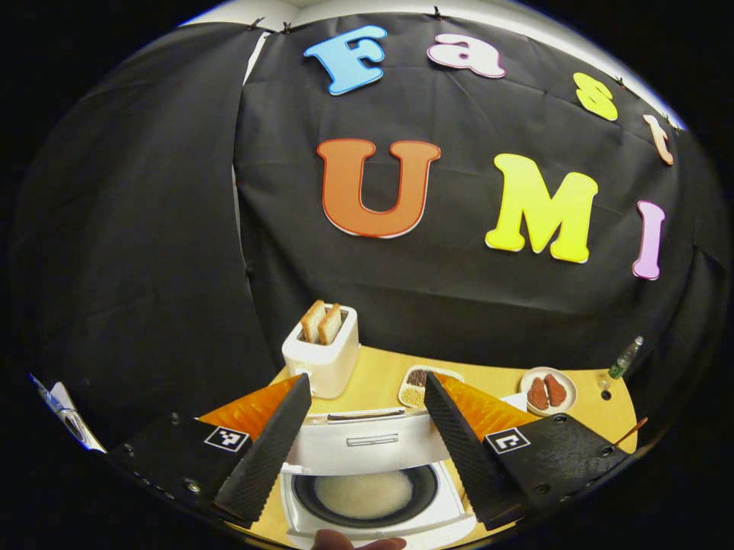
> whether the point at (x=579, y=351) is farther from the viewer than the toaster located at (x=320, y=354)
Yes.
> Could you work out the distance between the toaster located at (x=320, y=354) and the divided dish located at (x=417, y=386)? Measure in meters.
0.265m.
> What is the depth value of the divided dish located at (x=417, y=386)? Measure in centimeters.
52.8cm.
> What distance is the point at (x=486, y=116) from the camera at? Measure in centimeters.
44.4cm.
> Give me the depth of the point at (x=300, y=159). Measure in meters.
0.589m.
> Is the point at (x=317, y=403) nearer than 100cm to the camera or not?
Yes.
